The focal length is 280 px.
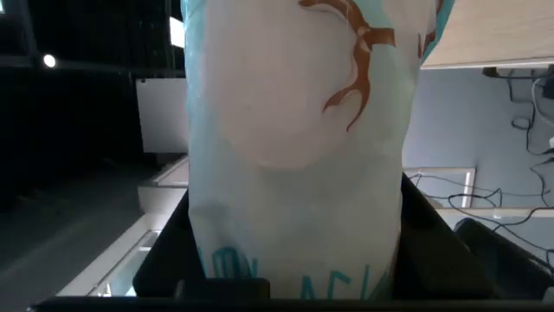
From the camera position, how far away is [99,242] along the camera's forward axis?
277.3 cm

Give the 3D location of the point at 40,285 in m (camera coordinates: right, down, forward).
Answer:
(-1.830, 1.007, 2.170)

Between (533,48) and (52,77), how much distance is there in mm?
4438

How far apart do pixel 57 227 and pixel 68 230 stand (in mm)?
156

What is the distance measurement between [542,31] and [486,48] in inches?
2.74

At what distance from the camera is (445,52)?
1.304 feet

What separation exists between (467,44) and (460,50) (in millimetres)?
17

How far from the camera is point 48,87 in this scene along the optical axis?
11.166 feet

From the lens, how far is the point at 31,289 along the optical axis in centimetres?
212.4

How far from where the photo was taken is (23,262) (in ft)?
7.83

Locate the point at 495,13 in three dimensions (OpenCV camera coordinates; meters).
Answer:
(0.234, -0.152, 0.297)

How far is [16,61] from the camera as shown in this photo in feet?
9.18

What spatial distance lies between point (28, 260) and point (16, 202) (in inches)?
50.25

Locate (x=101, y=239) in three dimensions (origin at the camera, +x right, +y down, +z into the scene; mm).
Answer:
(-1758, 845, 2822)

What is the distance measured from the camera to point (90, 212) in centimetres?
327.5

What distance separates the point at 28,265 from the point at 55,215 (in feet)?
2.95

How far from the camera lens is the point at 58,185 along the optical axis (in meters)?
3.80

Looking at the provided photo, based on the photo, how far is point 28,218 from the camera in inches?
118.10
